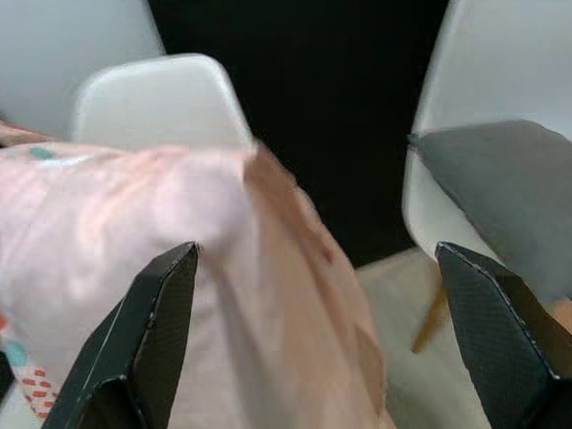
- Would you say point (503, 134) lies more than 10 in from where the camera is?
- Yep
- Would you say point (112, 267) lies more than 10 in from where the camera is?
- Nope
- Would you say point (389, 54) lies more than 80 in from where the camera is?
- Nope
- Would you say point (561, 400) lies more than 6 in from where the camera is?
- Nope
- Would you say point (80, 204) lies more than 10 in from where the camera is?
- Nope
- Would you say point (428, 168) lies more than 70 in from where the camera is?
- Nope
